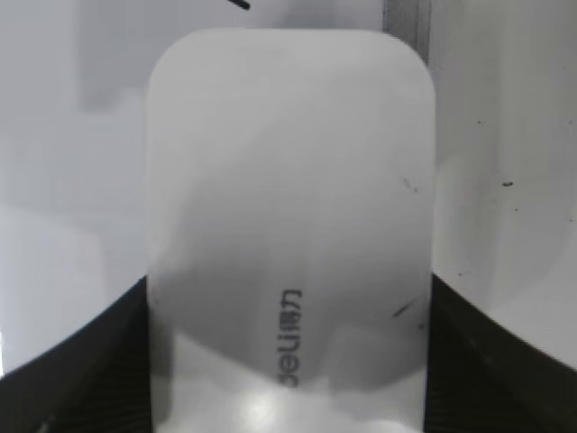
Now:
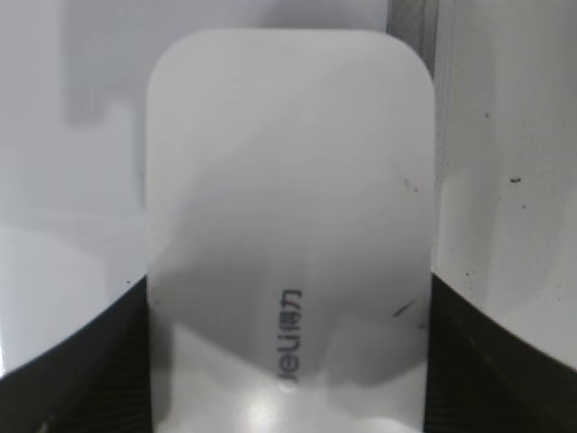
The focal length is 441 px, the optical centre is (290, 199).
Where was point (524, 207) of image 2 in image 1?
[517, 209]
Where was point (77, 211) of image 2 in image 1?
[80, 208]
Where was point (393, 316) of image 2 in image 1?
moved
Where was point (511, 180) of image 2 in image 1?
[503, 184]
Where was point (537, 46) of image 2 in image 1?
[530, 53]
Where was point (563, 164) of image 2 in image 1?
[555, 168]
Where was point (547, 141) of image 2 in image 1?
[540, 145]
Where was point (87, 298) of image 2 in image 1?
[88, 293]
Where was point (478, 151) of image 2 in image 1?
[472, 154]
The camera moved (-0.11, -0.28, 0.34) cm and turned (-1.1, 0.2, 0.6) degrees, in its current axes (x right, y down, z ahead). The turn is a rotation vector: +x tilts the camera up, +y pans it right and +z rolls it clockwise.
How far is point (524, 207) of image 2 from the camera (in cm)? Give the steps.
In image 1: (517, 209)
Lens distortion: small
Without the rotation = (517, 209) rotated by (1.1, -0.2, -0.6) degrees = (515, 198)
Disparity in x = 515 − 524 = -9 px, too small to triangulate
Estimated depth ≈ 14.6 cm
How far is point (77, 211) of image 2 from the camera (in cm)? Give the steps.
In image 1: (80, 208)
Lens distortion: small
Without the rotation = (80, 208) rotated by (1.1, -0.2, -0.6) degrees = (78, 202)
Disparity in y = 202 − 211 = -9 px, too small to triangulate
Estimated depth ≈ 13.5 cm
